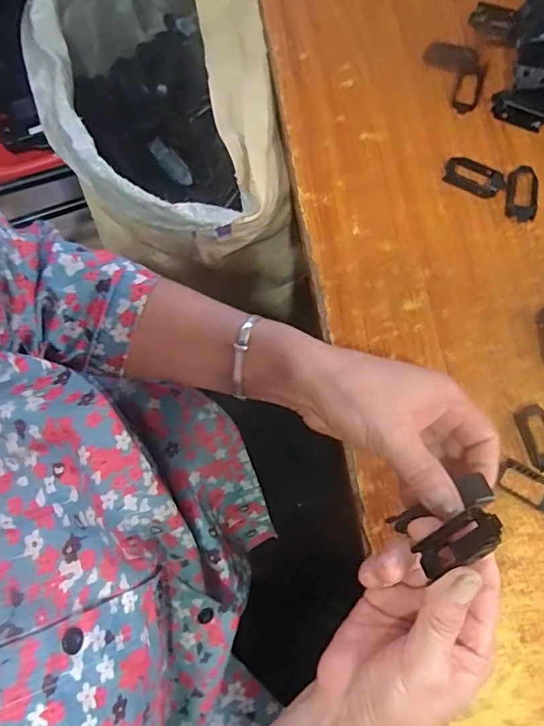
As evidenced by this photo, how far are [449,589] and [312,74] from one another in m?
0.431

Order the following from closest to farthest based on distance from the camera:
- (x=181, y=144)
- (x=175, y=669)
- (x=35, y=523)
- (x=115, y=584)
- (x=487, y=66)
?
(x=35, y=523)
(x=115, y=584)
(x=175, y=669)
(x=487, y=66)
(x=181, y=144)

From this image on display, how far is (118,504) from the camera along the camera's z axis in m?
0.354

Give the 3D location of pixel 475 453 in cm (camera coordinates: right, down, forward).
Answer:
(12.6, 5.6, 31.9)

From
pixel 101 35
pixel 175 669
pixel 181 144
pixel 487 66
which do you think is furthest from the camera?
pixel 101 35

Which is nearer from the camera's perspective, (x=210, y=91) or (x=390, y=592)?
(x=390, y=592)

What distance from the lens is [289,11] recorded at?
19.08 inches

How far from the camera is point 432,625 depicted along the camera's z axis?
0.266m

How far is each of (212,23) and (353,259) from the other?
29.1 cm

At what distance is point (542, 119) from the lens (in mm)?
441

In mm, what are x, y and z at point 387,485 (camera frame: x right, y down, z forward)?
(84, 89, 381)

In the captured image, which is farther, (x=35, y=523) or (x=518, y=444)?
(x=518, y=444)

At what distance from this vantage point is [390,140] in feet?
1.484

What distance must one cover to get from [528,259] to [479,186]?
0.074 meters

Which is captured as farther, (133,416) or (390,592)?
(133,416)

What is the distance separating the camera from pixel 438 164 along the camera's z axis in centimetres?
44.5

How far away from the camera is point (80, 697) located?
261 mm

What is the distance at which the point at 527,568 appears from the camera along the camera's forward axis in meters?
0.363

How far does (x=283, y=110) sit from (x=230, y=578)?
1.340 feet

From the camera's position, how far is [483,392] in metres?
0.396

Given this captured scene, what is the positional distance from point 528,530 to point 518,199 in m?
0.264

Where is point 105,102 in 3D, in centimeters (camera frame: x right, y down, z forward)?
(-19.7, -31.0, 63.0)

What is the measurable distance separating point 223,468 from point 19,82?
27.74 inches
